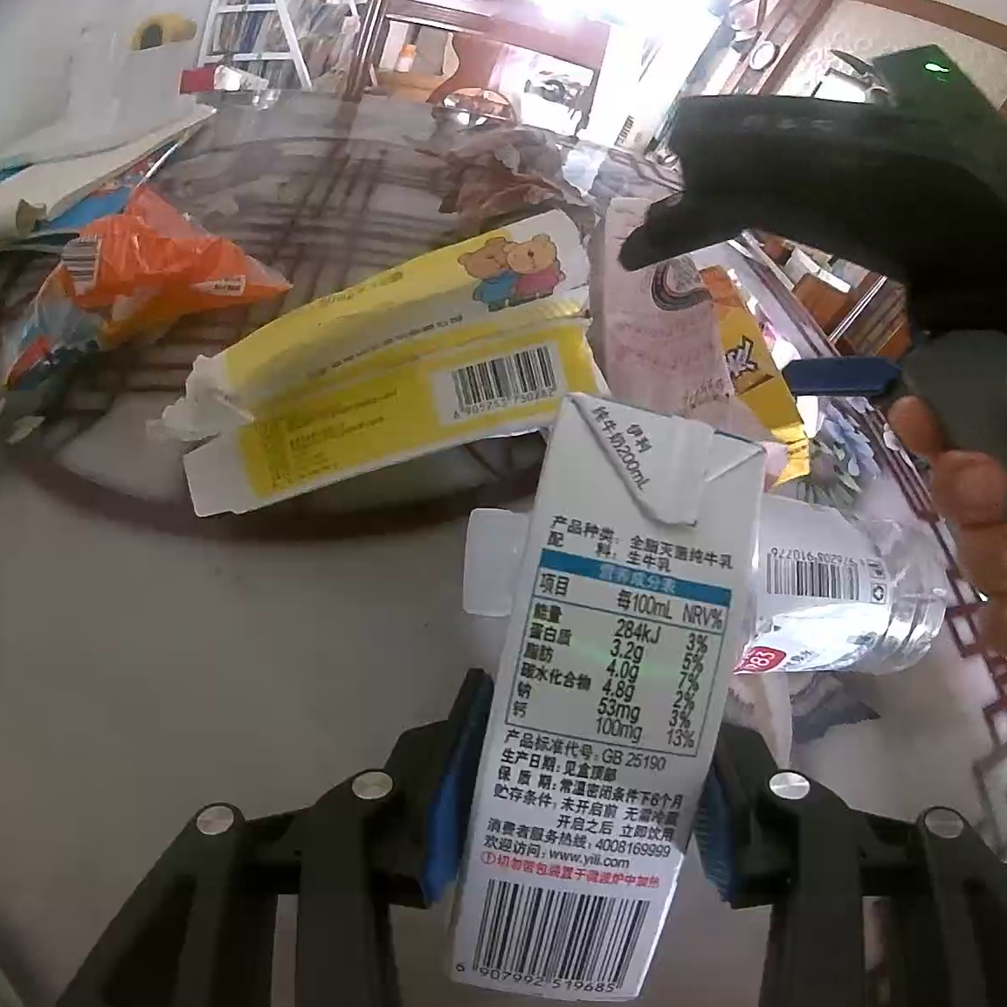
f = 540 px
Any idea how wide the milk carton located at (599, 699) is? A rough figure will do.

4cm

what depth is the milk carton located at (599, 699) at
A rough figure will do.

9cm

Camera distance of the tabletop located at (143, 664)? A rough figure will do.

11cm

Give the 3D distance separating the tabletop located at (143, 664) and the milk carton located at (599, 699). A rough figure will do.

13cm

